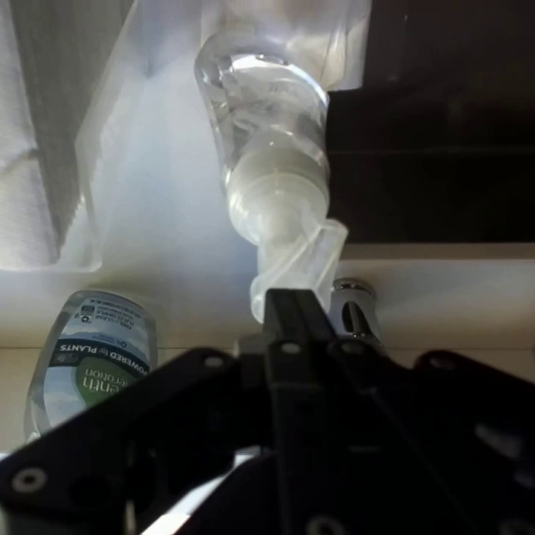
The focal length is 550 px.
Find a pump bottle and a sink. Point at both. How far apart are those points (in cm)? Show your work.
Pump bottle: at (269, 141), depth ≈ 22.8 cm
Sink: at (490, 193), depth ≈ 48.0 cm
Offset across the image ≈ 23.1 cm
Depth offset = 48.0 - 22.8 = 25.2 cm
Distance = sqrt(offset across the image^2 + depth offset^2) = sqrt(23.1^2 + 25.2^2) = 34.2 cm
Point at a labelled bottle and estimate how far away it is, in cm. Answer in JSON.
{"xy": [100, 357], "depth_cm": 38.3}
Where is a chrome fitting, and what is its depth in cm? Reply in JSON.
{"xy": [354, 309], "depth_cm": 40.3}
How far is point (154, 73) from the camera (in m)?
0.319
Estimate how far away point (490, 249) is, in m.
0.411
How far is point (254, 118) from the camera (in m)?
0.245
